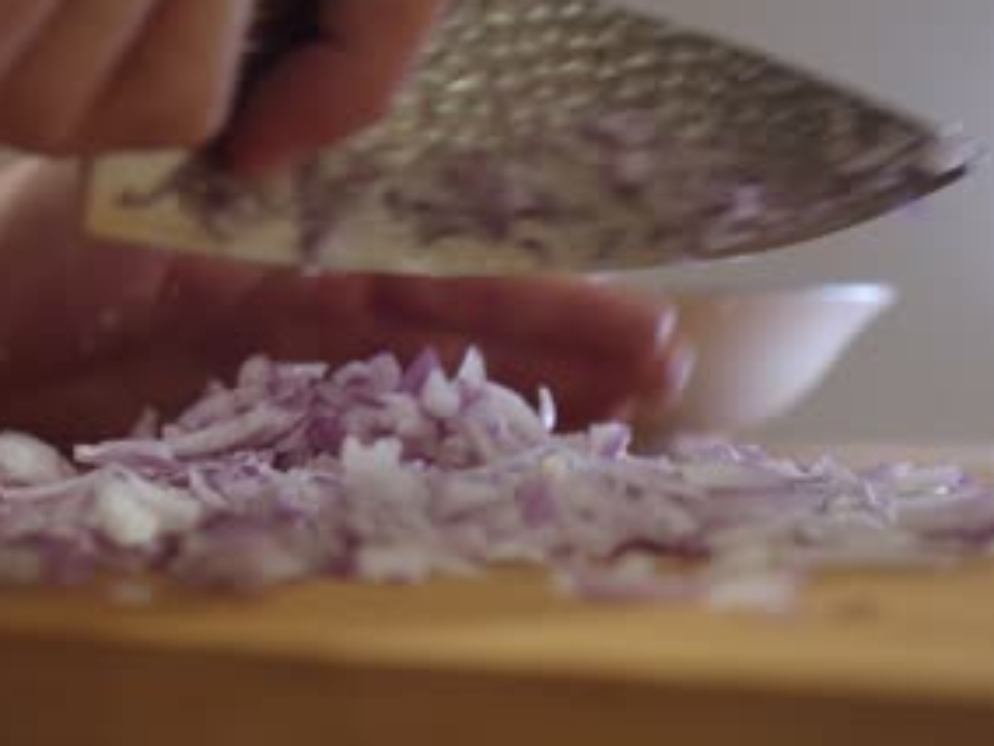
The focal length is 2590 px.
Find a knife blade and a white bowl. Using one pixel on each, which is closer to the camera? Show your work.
Knife blade: at (558, 159), depth ≈ 55.0 cm
White bowl: at (761, 351), depth ≈ 65.1 cm
Comparison: 55.0 < 65.1
Closer to the camera: knife blade
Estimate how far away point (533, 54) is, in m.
0.548
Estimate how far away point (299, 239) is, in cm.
55.2
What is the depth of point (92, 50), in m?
0.465
